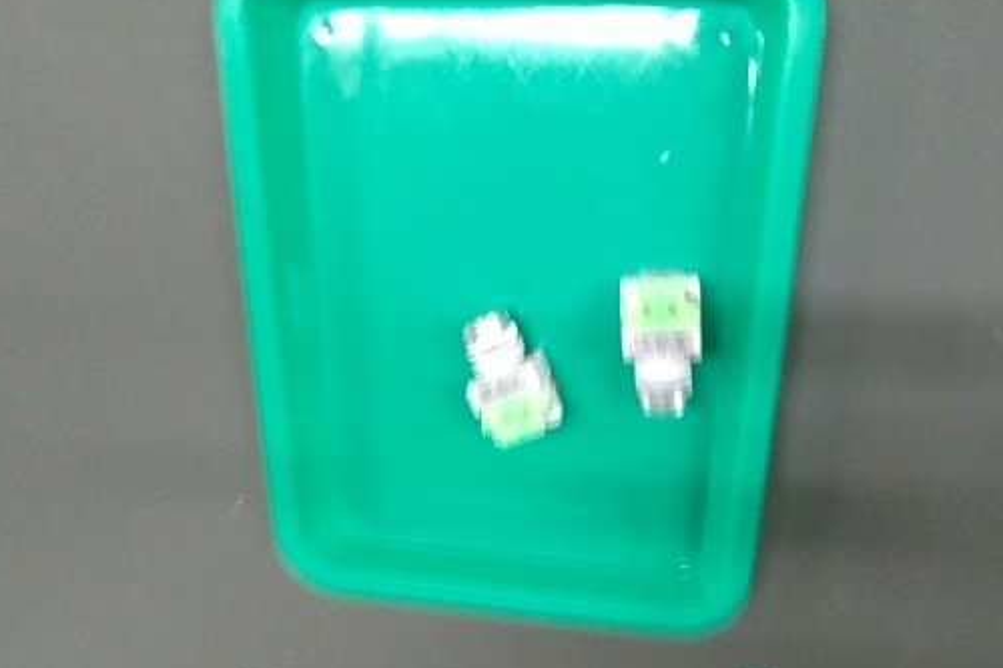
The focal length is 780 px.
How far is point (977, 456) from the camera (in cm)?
38.9
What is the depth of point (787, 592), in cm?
43.3
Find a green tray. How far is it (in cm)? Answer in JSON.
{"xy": [478, 127], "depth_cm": 37.0}
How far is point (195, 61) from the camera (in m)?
0.382
